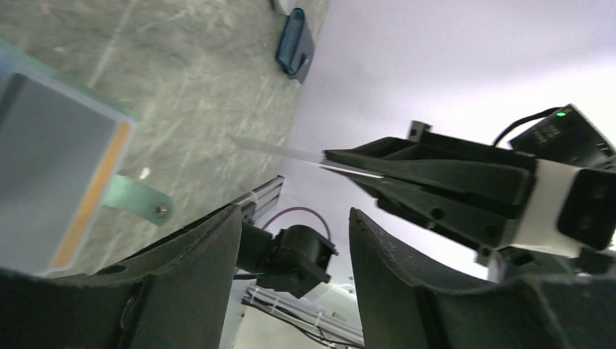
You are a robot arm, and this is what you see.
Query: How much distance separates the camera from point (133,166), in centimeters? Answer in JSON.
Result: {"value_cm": 22.3}
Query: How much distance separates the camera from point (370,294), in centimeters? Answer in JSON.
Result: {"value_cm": 10.1}
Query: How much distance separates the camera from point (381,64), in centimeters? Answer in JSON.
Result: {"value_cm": 64.3}
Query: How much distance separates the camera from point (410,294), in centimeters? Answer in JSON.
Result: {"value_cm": 6.3}
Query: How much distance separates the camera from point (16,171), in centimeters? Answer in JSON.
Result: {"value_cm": 13.0}
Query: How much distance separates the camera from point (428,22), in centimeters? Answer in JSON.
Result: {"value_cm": 61.3}
